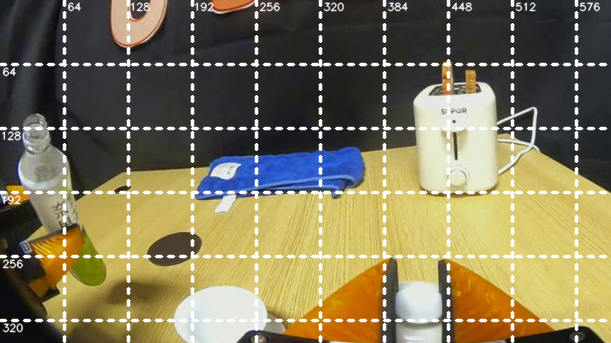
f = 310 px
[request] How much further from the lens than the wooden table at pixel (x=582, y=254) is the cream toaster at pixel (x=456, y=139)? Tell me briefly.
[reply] Around 18.8 cm deeper.
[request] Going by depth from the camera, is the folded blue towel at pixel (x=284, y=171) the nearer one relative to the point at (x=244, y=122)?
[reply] Yes.
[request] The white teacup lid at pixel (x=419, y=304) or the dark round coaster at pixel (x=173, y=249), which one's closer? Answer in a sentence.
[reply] The white teacup lid is closer to the camera.
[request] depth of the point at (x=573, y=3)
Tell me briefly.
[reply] 39.9 cm from the camera.
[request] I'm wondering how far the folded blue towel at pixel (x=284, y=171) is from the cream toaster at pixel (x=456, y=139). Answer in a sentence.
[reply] I get 35.2 cm.
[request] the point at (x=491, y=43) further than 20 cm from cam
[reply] Yes.
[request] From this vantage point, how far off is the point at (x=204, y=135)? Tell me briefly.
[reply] Maybe 78.4 cm.
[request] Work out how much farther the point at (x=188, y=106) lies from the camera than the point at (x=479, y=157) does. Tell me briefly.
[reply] 35.1 cm behind.
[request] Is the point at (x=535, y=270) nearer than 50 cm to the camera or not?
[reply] Yes.
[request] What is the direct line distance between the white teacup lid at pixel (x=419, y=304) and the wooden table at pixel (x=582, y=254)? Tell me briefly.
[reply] Straight line: 26.3 cm.
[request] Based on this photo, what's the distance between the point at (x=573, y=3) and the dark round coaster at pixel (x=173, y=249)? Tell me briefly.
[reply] Around 102.0 cm, point to point.
